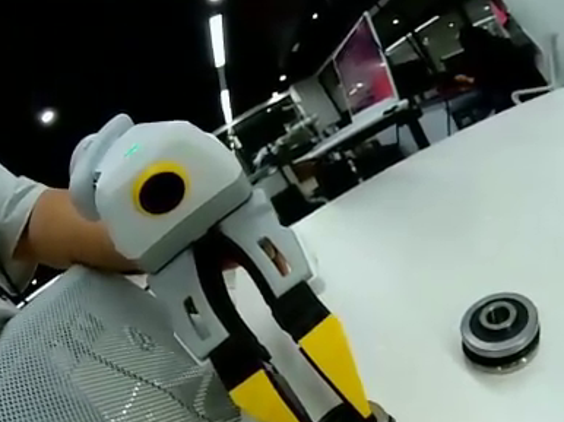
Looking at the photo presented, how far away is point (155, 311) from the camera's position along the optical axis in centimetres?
28.2

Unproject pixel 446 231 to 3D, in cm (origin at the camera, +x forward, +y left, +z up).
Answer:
(25.9, -15.2, -1.4)

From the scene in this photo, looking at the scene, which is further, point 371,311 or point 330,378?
point 371,311

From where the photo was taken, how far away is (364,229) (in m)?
0.375

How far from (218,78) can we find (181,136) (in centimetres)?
430.3

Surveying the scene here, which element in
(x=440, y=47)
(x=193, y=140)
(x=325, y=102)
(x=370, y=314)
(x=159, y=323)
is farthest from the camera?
(x=325, y=102)

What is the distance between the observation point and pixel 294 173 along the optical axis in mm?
3678

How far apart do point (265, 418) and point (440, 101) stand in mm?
2091

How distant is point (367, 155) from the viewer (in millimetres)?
2717

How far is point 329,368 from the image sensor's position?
0.118 meters

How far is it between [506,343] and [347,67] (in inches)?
34.18

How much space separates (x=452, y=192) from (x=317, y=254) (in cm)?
18.7

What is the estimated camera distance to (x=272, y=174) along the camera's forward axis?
379.6 cm

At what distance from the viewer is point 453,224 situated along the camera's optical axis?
0.263 m

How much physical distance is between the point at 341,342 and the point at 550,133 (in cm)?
49.4

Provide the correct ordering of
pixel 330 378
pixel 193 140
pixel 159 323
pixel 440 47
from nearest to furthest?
pixel 330 378 → pixel 193 140 → pixel 159 323 → pixel 440 47

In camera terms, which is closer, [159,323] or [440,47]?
[159,323]

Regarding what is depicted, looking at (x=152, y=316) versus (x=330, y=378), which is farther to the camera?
(x=152, y=316)

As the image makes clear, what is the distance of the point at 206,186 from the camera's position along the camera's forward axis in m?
0.152

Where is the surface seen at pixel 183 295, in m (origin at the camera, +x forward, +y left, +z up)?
(0.156, 0.054, -0.042)

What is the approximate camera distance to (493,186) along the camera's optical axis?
0.290 metres

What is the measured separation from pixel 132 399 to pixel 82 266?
152mm

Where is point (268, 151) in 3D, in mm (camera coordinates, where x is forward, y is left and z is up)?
(3743, 184, 735)
